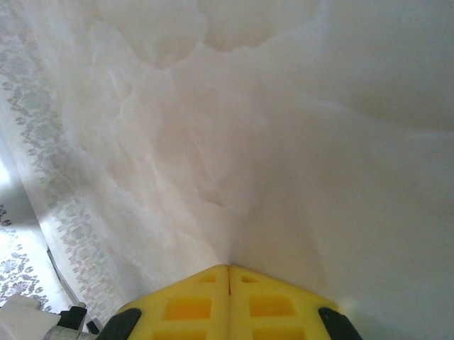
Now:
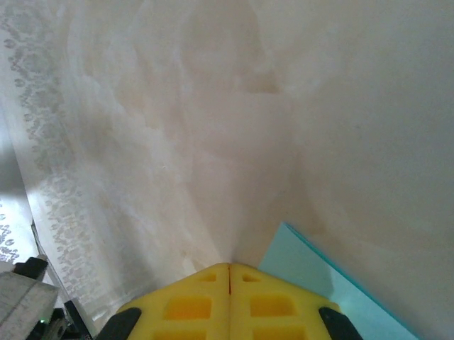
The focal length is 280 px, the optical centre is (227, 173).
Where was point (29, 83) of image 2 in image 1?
[29, 119]
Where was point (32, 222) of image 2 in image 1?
[48, 248]
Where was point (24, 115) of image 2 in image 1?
[28, 151]
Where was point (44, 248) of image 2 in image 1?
[61, 271]
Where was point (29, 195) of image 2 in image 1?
[41, 223]
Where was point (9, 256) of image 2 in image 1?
[30, 282]
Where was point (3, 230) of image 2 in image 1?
[21, 259]
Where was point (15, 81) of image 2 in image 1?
[16, 120]
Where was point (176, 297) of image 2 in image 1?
on the gripper
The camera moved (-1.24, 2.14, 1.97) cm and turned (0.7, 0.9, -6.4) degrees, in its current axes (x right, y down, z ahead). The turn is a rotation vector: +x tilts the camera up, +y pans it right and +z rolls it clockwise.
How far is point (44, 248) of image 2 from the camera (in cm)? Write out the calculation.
Match in image 1: (61, 271)
Lens distortion: small
Without the rotation = (61, 271) rotated by (-0.7, -0.9, 6.4) degrees = (44, 256)
Disparity in y = 256 − 248 = 8 px, too small to triangulate
Depth ≈ 49.9 cm
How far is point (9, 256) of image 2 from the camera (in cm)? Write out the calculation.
Match in image 1: (30, 282)
Lens distortion: small
Without the rotation = (30, 282) rotated by (-0.7, -0.9, 6.4) degrees = (11, 264)
Disparity in y = 264 − 256 = 8 px, too small to triangulate
Depth ≈ 54.2 cm
